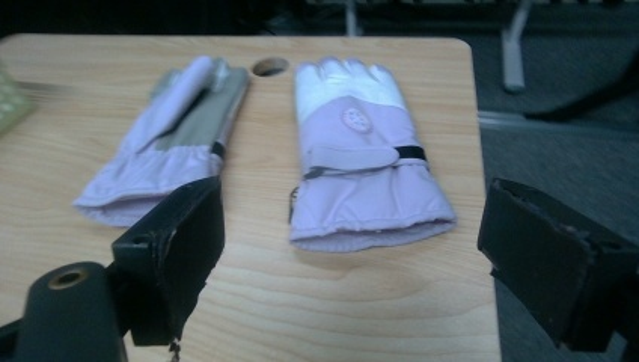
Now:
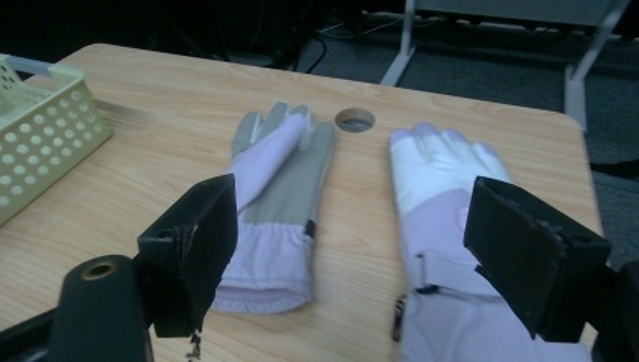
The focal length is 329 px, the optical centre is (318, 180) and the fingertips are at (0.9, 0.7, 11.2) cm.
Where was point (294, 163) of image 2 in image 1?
[206, 101]
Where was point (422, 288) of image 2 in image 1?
[309, 173]
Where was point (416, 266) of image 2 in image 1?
[307, 160]
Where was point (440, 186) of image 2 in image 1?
[331, 95]
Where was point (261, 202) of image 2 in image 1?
[173, 134]
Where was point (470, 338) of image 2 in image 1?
[348, 203]
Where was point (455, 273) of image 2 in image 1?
[337, 157]
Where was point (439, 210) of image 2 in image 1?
[329, 113]
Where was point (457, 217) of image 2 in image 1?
[343, 116]
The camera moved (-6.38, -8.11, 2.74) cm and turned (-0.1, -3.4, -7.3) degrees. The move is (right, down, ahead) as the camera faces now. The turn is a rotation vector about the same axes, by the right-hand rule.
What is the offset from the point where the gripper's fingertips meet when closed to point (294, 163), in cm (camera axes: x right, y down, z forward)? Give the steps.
Match in image 1: (206, 101)
Lens distortion: small
With the camera's turn undone = (206, 101) rotated by (0.1, 3.4, 7.3) degrees = (238, 90)
Shift in y = 90 - 163 = -73 px
Pixels from centre = 90 - 180 = -90 px
Depth = (focal length · move down - pixels from centre · move ahead) / shift = (329 · (-8.11) - (-90) · 2.74) / (-73) = (-2668.19 - (-246.6)) / (-73) = -2421.59 / (-73) = 33.2 cm
Right of the camera = (x - centre x) · depth / focal length = (294 - 318) · 33.2 / 329 = -2.4 cm
Down from the camera = (y - centre y) · depth / focal length = (163 - 180) · 33.2 / 329 = -1.7 cm
Offset = (right, down, depth) - fingertips = (-2.4, -1.7, 33.2) - (0.9, 0.7, 11.2) = (-3.3, -2.4, 22.0) cm
Is that point where the fingertips would close? no
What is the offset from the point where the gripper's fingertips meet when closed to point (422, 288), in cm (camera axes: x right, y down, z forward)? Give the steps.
Match in image 1: (309, 173)
Lens distortion: small
With the camera's turn undone = (309, 173) rotated by (0.1, 3.4, 7.3) degrees = (329, 173)
Shift in y = 173 - 288 = -115 px
Pixels from centre = 173 - 180 = -7 px
Depth = (focal length · move down - pixels from centre · move ahead) / shift = (329 · (-8.11) - (-7) · 2.74) / (-115) = (-2668.19 - (-19.18)) / (-115) = -2649.01 / (-115) = 23.0 cm
Right of the camera = (x - centre x) · depth / focal length = (422 - 318) · 23.0 / 329 = 7.3 cm
Down from the camera = (y - centre y) · depth / focal length = (288 - 180) · 23.0 / 329 = 7.6 cm
Offset = (right, down, depth) - fingertips = (7.3, 7.6, 23.0) - (0.9, 0.7, 11.2) = (6.4, 6.9, 11.8) cm
Is that point where the fingertips would close? no
